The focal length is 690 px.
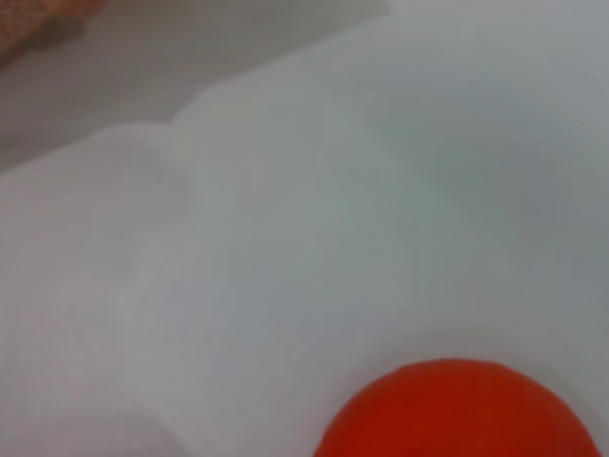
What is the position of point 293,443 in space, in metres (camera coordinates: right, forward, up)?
(-0.003, 0.207, -0.064)

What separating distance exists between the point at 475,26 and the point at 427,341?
0.14 meters

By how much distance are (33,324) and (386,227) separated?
4.61 inches

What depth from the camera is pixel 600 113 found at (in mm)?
268

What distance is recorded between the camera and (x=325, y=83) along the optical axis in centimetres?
26.0

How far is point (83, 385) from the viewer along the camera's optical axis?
0.682ft

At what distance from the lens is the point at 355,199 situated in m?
0.24

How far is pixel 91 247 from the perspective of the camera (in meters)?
0.23

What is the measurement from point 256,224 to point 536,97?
0.12 m

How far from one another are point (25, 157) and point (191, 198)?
56 mm

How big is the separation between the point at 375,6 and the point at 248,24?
0.05 metres

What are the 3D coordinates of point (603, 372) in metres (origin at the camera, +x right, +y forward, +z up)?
(0.098, 0.224, -0.047)

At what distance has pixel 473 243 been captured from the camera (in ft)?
0.78

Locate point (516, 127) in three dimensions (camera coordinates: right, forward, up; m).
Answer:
(0.081, 0.261, 0.038)

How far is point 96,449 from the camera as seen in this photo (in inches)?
7.91

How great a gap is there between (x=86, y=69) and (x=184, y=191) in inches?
2.34

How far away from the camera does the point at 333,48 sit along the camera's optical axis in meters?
0.27

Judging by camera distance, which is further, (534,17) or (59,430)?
(534,17)

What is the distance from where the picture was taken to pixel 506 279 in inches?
9.23

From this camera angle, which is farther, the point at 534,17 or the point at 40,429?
the point at 534,17
